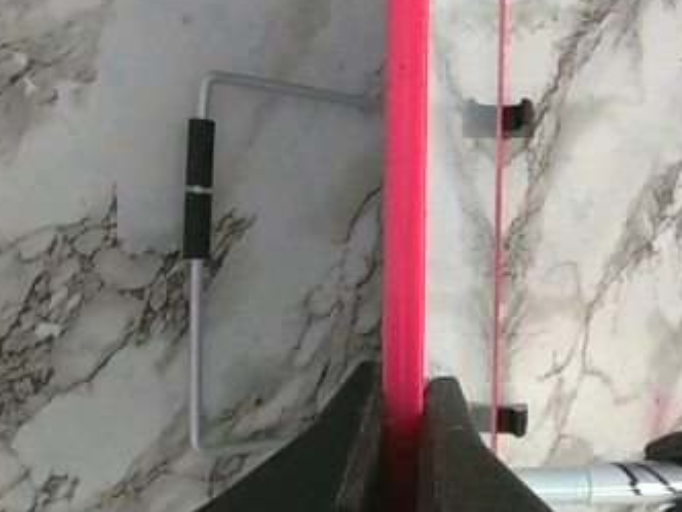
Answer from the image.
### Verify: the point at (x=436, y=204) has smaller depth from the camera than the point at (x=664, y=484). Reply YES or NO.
NO

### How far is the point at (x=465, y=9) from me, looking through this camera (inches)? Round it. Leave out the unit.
16

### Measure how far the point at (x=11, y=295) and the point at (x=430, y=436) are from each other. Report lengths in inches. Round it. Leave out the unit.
9

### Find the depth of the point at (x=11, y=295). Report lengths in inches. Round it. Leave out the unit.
12

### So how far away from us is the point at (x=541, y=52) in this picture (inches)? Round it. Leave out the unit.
17

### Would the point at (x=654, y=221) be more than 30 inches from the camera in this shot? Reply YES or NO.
NO

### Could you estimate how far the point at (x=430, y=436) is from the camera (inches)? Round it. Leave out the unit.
4

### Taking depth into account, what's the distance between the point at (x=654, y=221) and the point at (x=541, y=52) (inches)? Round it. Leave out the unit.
5

